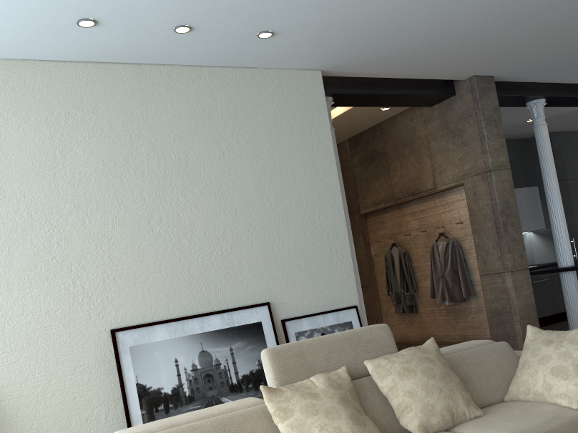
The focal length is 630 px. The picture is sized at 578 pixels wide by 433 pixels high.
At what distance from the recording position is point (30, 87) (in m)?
4.32

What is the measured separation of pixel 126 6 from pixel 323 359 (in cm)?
233

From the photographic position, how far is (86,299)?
4.24 metres

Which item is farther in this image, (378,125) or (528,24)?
(378,125)

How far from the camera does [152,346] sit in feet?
14.2

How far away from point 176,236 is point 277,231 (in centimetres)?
82

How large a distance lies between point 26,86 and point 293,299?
2.41m

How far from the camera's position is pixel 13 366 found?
3.99 metres

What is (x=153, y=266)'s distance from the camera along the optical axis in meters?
4.49

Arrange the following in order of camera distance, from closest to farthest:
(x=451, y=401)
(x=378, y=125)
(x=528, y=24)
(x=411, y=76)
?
(x=451, y=401)
(x=528, y=24)
(x=411, y=76)
(x=378, y=125)

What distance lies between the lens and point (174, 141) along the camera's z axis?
471cm

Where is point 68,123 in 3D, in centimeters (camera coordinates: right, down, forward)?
(-149, -63, 439)

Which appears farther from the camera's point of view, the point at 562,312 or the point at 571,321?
the point at 562,312

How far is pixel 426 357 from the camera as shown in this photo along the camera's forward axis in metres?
3.36

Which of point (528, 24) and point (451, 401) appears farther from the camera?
point (528, 24)

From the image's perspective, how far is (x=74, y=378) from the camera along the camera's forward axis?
4132 mm

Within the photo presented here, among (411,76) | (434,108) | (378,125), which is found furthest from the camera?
(378,125)

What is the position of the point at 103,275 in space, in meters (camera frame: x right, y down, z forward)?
(-1.25, 0.40, 4.32)

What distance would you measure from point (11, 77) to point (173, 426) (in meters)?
2.64

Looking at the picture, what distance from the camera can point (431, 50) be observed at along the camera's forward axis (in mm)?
5335

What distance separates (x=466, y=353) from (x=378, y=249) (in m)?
4.44

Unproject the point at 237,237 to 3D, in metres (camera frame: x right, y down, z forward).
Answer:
(-0.39, 0.16, 4.81)

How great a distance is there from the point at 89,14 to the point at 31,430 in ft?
8.38
